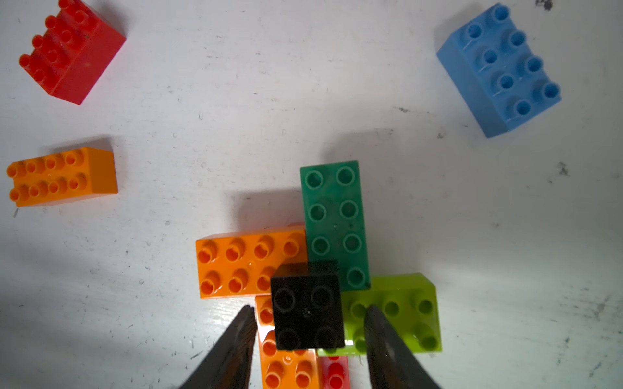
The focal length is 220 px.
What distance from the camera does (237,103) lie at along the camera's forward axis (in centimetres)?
16.1

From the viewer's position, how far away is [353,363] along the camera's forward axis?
15.2 cm

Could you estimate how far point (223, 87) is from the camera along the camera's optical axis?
0.163 meters

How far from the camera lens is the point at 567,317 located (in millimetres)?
138

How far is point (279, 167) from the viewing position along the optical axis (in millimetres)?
158

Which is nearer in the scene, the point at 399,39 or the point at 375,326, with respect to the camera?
the point at 375,326

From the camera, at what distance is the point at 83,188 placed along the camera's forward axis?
6.02 inches

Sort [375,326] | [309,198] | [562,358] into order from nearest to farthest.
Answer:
1. [375,326]
2. [309,198]
3. [562,358]

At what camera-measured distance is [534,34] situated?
14.1cm

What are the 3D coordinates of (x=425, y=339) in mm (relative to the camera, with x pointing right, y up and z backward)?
(57, -68, -108)

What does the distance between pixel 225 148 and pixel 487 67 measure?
17.2 cm

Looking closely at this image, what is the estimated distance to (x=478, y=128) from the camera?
0.144 meters

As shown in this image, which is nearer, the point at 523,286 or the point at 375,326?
the point at 375,326

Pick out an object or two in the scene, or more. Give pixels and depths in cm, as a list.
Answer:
- black square brick [307, 305]: 9.6 cm

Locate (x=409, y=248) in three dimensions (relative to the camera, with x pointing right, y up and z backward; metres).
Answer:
(0.068, -0.036, -0.149)

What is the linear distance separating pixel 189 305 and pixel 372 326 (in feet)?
0.474

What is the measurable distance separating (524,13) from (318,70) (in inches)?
5.37

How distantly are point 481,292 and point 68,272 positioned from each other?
31.0 centimetres
